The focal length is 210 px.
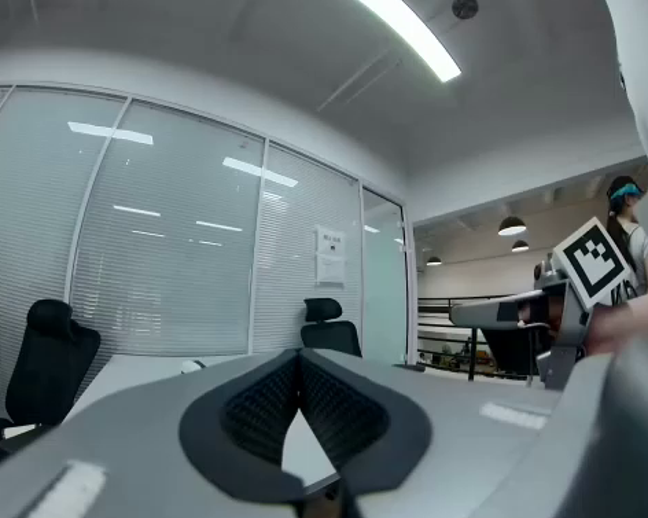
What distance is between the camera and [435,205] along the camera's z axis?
105.96 inches

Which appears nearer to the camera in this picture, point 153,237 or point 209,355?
point 153,237

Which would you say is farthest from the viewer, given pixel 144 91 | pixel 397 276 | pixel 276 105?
pixel 397 276

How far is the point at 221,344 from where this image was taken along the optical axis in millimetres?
1135

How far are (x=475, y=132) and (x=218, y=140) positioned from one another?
3.24 meters

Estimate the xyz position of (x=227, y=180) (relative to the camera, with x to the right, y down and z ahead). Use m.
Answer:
(-0.662, -0.543, 1.277)

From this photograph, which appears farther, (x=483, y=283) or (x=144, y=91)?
(x=483, y=283)

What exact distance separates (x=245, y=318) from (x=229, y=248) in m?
0.47

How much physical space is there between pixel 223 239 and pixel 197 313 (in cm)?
48.9

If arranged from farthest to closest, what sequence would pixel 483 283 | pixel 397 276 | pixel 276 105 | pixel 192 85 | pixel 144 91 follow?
pixel 483 283
pixel 397 276
pixel 276 105
pixel 192 85
pixel 144 91

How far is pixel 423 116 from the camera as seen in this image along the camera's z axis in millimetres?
2555

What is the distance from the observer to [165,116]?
100.1 cm

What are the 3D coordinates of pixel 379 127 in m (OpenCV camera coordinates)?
(0.867, -1.951, 2.743)

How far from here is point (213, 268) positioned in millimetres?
1162

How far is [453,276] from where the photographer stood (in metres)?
5.15

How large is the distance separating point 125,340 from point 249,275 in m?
0.84

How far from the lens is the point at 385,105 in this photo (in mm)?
2415

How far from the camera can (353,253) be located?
1997 millimetres

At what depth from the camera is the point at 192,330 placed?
103.8 cm

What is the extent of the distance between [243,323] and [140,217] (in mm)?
905

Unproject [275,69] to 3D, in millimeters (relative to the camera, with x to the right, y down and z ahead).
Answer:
(-473, -2038, 1689)

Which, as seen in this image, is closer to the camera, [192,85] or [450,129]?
[192,85]

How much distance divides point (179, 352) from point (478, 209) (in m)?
3.35
